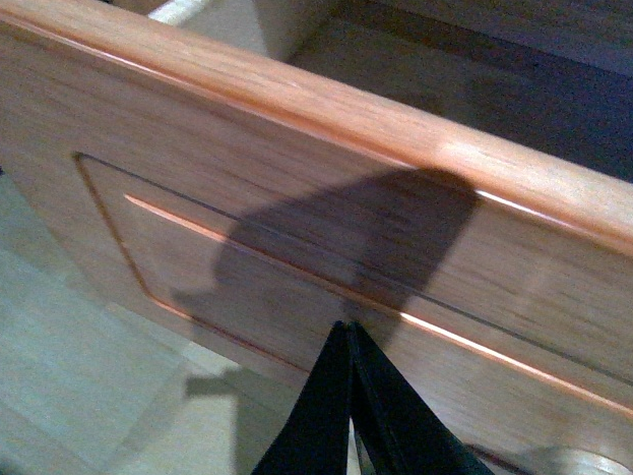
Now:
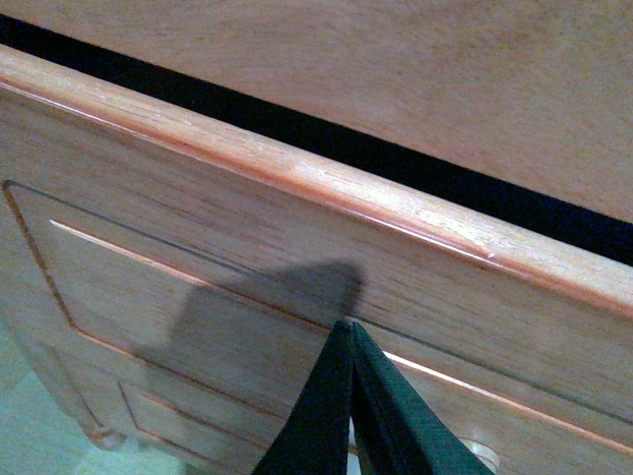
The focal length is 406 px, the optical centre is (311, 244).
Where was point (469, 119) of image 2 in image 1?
out of view
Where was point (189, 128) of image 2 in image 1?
moved
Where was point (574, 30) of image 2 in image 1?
out of view
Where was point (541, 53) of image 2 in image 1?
out of view
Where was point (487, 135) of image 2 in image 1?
out of view
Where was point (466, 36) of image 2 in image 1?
out of view
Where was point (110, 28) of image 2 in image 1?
out of view
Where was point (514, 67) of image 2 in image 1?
out of view
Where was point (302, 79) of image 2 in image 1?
out of view
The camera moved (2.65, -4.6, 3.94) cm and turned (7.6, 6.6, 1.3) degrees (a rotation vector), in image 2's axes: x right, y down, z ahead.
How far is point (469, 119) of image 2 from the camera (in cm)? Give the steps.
In image 1: out of view, so can't triangulate
Depth by eye: about 7.5 cm
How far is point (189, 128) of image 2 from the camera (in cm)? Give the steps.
In image 1: it moved, so can't triangulate
Depth by eye: about 8.6 cm
